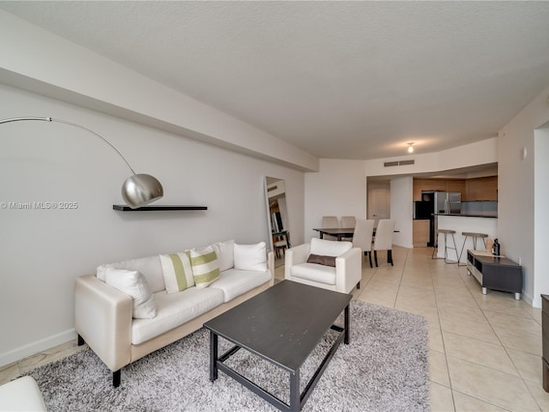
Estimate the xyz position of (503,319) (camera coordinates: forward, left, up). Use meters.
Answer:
(2.68, -2.56, -1.28)

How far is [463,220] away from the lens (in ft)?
17.2

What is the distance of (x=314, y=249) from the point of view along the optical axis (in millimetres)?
3665

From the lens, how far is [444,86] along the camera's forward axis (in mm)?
2638

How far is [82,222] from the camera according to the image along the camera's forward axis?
6.99 feet

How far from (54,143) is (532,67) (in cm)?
462

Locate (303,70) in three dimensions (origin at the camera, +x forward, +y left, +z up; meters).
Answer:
(2.27, -0.27, 1.36)

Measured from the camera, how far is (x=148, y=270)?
2.29 meters

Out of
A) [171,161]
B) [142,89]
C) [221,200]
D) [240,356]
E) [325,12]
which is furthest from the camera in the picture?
[221,200]

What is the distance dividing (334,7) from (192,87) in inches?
66.6

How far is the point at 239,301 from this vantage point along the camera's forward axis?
256 centimetres

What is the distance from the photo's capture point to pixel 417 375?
1.75 meters

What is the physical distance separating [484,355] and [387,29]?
2815 millimetres

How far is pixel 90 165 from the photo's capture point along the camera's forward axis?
7.17 ft

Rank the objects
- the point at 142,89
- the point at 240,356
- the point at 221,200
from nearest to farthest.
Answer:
the point at 240,356 → the point at 142,89 → the point at 221,200

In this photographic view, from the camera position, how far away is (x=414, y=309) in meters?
2.89

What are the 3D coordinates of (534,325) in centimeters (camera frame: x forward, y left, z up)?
(256, -275, -127)

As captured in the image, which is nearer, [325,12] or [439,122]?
[325,12]

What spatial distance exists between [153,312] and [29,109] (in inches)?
81.0

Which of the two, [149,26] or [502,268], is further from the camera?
[502,268]

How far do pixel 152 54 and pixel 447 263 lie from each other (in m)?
6.39

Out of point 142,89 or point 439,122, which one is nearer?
point 142,89

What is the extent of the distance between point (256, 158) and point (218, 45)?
259 cm
